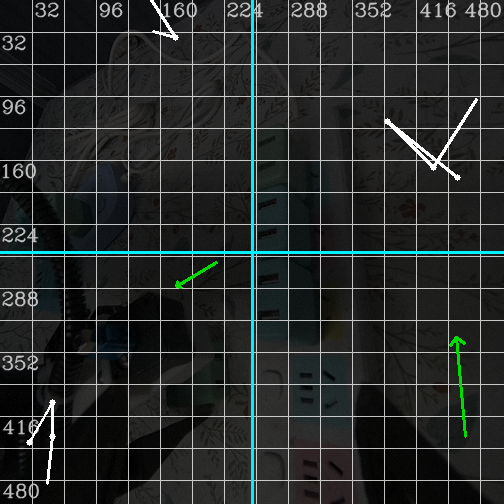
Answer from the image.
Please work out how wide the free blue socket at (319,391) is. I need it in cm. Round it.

3 centimeters

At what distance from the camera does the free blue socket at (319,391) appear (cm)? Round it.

18 centimeters

